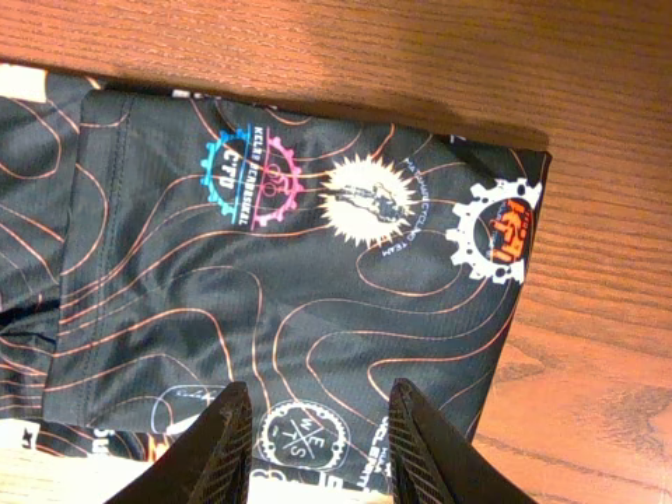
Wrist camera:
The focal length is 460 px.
Between the surface at (532,429) and the surface at (157,289), the one lying at greater depth is the surface at (532,429).
The distance between the lens and the surface at (577,413) is 23.4 cm.
The depth of the surface at (308,420) is 21.1 cm.
